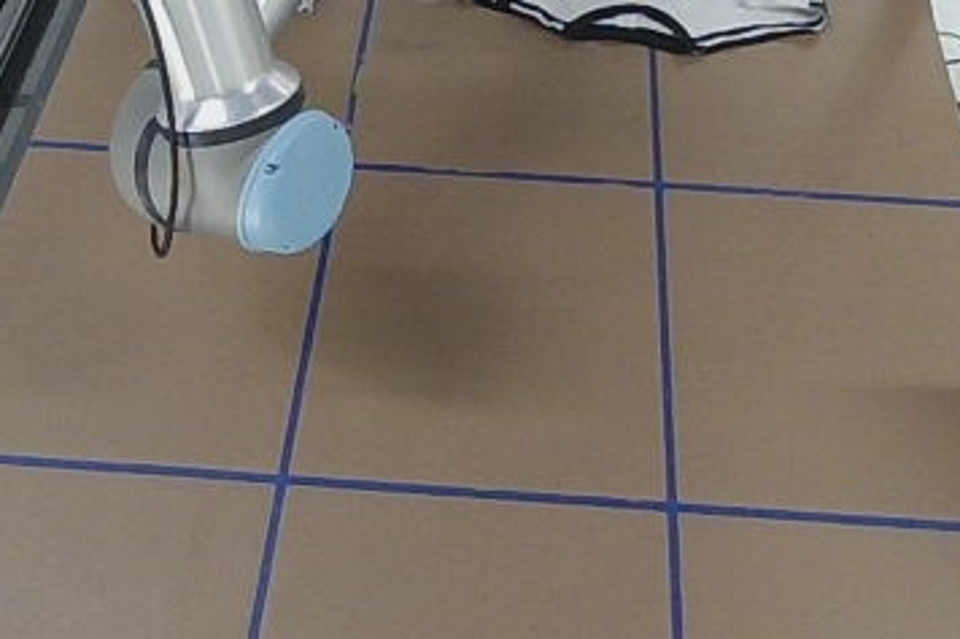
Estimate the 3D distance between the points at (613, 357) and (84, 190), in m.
0.673
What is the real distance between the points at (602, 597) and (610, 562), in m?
0.034
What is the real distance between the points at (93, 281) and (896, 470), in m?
0.906
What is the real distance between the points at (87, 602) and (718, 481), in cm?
63.3
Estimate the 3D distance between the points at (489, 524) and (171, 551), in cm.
31.4
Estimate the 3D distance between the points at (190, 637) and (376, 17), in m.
0.824
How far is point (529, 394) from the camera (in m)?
1.075
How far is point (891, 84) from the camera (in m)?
1.334
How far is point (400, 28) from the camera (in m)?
1.389
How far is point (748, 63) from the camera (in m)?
1.354
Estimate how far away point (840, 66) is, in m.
1.351
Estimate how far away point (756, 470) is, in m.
1.028
